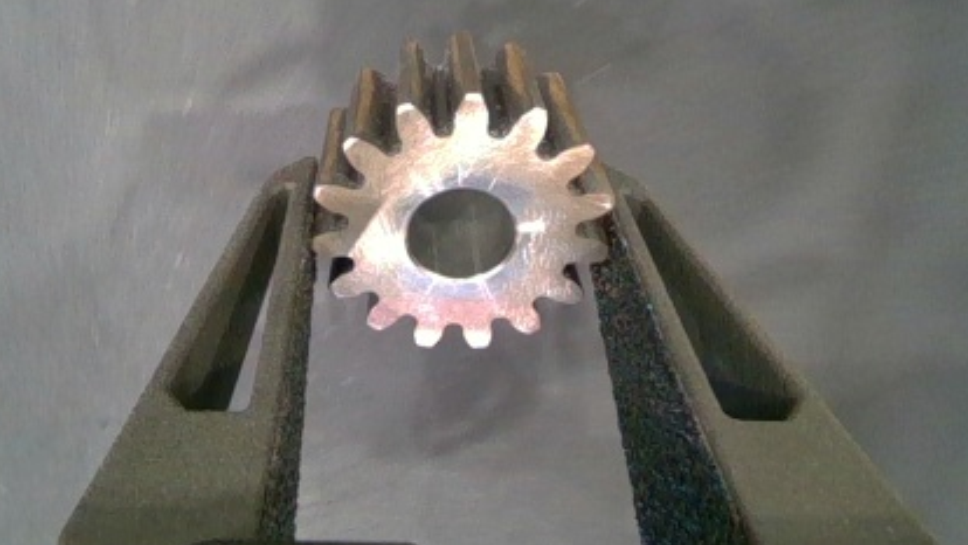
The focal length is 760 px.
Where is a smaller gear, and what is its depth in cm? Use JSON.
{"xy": [461, 228], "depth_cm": 10.9}
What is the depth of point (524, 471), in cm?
19.9
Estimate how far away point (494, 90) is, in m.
0.114
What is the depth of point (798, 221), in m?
0.165
